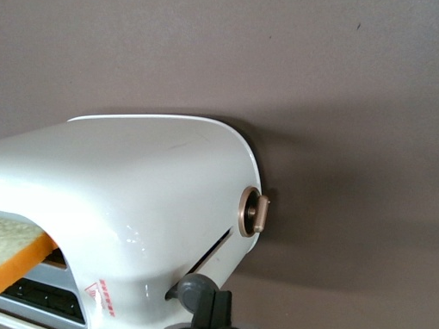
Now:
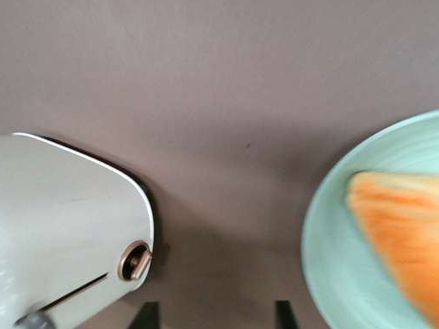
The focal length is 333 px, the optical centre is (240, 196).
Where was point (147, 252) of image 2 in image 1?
[263, 197]
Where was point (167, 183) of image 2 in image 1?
[258, 115]
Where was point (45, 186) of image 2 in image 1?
[137, 140]
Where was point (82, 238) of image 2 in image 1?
[200, 186]
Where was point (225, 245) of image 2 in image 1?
[348, 163]
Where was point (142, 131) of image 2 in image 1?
[213, 63]
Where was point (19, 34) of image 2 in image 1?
[41, 11]
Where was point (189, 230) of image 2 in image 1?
[299, 161]
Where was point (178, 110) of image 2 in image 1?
[253, 18]
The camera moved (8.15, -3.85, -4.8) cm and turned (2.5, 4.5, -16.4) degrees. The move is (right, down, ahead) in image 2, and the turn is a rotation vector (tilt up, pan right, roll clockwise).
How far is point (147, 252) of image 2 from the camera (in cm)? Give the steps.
Same point in image 1: (263, 197)
Lens distortion: small
With the camera's turn undone = (263, 197) rotated by (-2.5, -4.5, 16.4) degrees = (234, 214)
Shift in x = 234 − 147 = 87 px
Pixels from centre = 234 − 240 = -6 px
Depth = (focal length × move right − pixels from centre × move ahead) / shift = (333 × 8.15 − (-6) × (-4.8)) / 87 = (2713.95 − 28.8) / 87 = 2685.15 / 87 = 30.9 cm
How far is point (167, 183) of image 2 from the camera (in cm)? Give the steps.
Same point in image 1: (258, 115)
Lens distortion: small
With the camera's turn undone = (258, 115) rotated by (-2.5, -4.5, 16.4) degrees = (252, 135)
Shift in x = 252 − 167 = 85 px
Pixels from centre = 252 − 240 = 12 px
Depth = (focal length × move right − pixels from centre × move ahead) / shift = (333 × 8.15 − 12 × (-4.8)) / 85 = (2713.95 − (-57.6)) / 85 = 2771.55 / 85 = 32.6 cm
